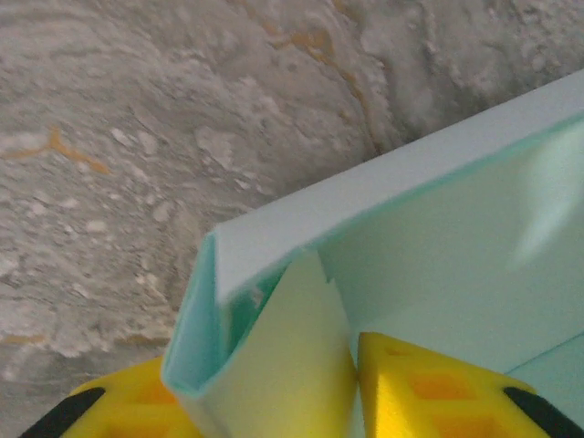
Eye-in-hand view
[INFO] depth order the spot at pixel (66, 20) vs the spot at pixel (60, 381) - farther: The spot at pixel (60, 381)
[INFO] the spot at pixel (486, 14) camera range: 3.7 inches
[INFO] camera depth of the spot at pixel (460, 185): 3.8 inches
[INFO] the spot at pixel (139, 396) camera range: 2.5 inches
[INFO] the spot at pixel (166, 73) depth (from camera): 3.2 inches
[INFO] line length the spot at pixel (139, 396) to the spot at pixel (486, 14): 4.7 inches
